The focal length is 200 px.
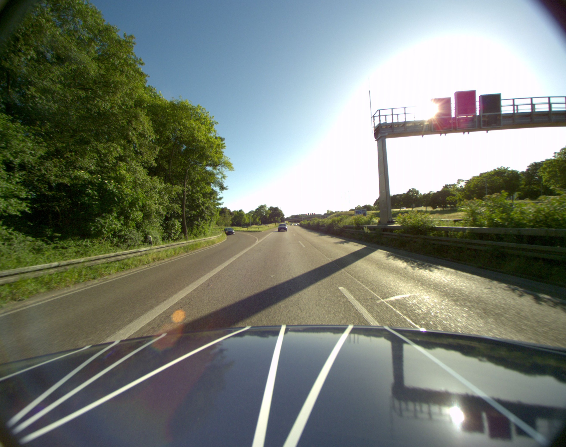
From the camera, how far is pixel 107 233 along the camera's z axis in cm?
985

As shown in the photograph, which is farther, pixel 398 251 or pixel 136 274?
pixel 398 251

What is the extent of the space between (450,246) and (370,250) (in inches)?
148

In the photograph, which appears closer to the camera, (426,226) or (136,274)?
(136,274)

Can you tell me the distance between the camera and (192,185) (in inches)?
889

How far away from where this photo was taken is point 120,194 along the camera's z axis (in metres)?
10.1

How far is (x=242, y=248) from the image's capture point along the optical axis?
1411cm

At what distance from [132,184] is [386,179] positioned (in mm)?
16997

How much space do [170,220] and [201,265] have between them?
1200 centimetres

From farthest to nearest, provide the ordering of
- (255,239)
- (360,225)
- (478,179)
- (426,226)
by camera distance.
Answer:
1. (478,179)
2. (255,239)
3. (360,225)
4. (426,226)

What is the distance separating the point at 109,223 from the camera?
9.94 m

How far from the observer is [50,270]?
5360 mm

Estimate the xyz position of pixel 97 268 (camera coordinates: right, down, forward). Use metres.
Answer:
(-6.26, 1.43, 6.68)

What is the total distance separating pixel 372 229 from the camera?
1544 cm

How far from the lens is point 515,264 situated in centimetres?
533

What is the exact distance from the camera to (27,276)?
4823mm

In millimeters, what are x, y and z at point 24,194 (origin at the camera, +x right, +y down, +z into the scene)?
(-9549, -1157, 7321)

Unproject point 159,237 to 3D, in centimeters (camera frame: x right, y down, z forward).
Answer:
(-995, 97, 1587)

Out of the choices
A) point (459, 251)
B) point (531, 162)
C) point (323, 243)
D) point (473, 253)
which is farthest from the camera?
point (531, 162)

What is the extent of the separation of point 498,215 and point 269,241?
1463cm

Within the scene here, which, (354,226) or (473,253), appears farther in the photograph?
(354,226)

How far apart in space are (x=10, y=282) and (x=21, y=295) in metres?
0.55

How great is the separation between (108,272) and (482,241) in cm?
1284
